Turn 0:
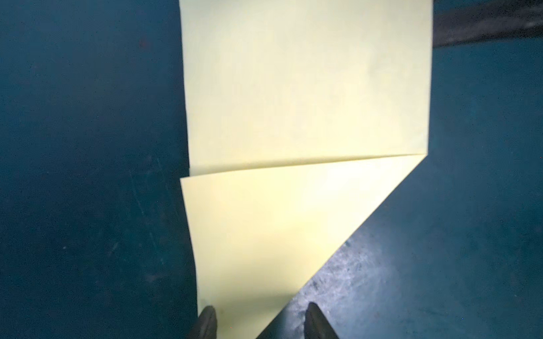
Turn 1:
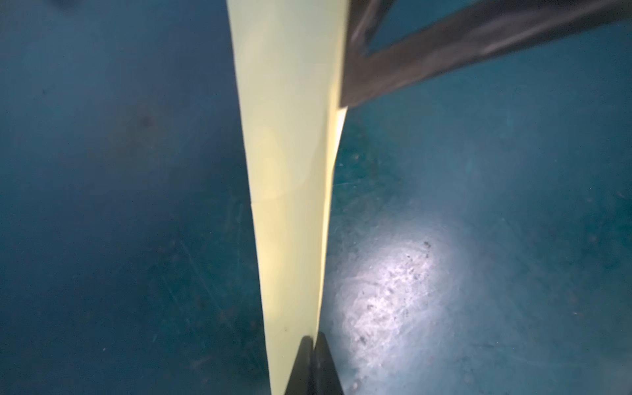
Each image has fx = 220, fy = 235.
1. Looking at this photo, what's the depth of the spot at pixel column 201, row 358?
10.7 cm
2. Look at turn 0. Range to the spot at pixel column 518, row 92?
14.0 cm
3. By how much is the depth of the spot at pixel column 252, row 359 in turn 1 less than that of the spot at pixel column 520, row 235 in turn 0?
2.3 cm
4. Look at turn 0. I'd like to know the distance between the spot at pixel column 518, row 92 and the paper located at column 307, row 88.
13.4 cm
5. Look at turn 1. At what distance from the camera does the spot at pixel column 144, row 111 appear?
11.3 cm
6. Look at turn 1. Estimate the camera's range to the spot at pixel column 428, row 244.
11.4 cm
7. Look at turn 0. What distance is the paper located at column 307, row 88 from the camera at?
10.7 cm
